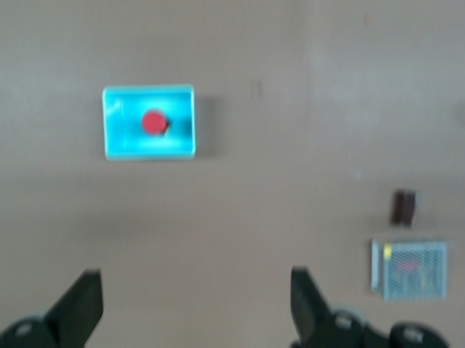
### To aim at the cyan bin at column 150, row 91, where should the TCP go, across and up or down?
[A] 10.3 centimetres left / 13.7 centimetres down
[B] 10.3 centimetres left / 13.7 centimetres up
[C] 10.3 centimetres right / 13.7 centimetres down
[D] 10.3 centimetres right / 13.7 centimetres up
B

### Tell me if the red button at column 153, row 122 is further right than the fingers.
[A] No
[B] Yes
A

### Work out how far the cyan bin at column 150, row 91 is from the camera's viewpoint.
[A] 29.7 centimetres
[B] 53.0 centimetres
B

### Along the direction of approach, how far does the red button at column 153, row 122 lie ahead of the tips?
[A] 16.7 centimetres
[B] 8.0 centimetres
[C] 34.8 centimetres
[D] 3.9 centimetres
C

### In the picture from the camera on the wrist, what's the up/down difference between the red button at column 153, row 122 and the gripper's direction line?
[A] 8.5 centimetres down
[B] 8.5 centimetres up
B

